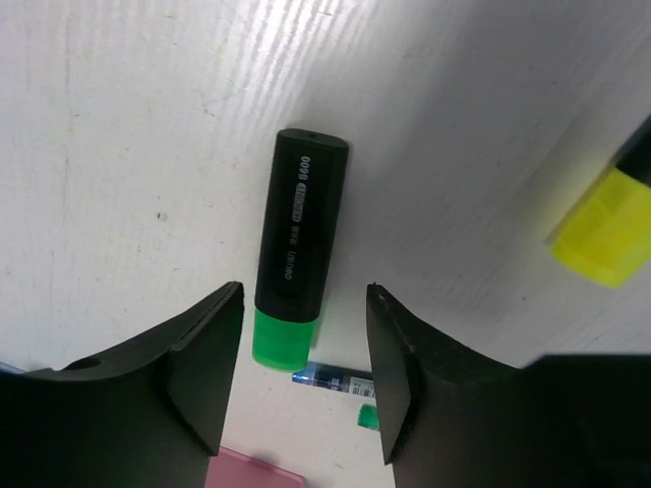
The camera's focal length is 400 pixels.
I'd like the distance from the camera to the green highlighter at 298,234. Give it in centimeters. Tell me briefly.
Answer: The green highlighter at 298,234 is at a depth of 14.0 centimeters.
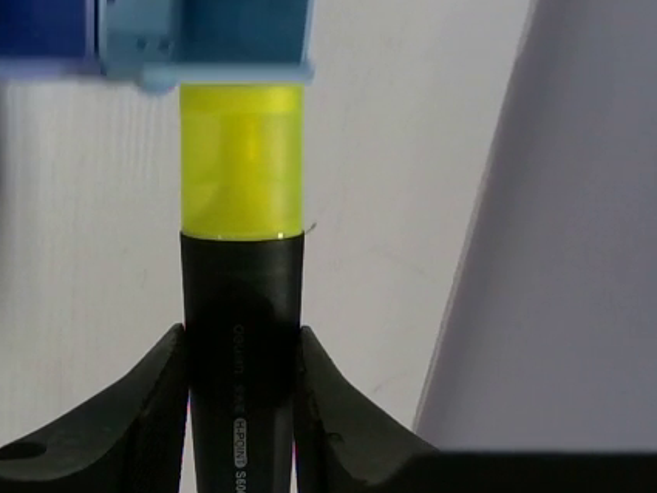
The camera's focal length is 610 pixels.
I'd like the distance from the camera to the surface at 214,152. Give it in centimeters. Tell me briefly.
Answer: The surface at 214,152 is at a depth of 12.4 centimeters.
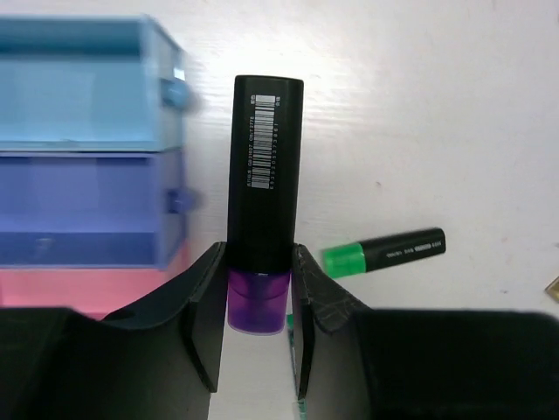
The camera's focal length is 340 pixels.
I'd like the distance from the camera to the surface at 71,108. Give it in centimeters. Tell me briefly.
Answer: The surface at 71,108 is at a depth of 26.3 centimeters.
